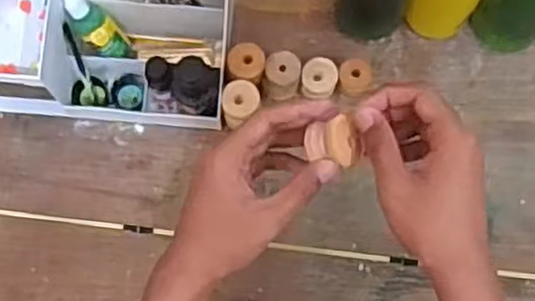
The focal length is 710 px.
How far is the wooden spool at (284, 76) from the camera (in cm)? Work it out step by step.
Edge pixels: (282, 50), (282, 101)
True span: about 4.5 cm
Span in the image = 101 - 50 = 51 px
Depth = focal length * true span / span in the image = 710 * 4.5 / 51 = 62.6 cm
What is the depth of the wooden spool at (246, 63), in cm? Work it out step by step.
Edge pixels: (255, 43), (255, 84)
True span: about 3.7 cm
Span in the image = 84 - 43 = 41 px
Depth = focal length * true span / span in the image = 710 * 3.7 / 41 = 64.1 cm
